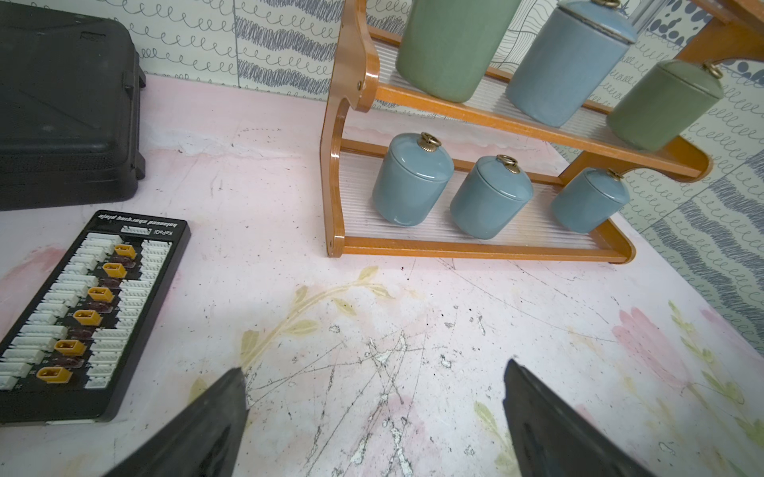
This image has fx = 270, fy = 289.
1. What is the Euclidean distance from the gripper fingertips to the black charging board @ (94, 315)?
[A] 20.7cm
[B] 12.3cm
A
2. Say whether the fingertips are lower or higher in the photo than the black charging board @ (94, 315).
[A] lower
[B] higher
A
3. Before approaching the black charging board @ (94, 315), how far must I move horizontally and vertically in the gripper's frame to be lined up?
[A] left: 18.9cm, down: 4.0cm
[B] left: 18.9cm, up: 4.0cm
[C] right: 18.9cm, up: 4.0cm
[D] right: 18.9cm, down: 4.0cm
A
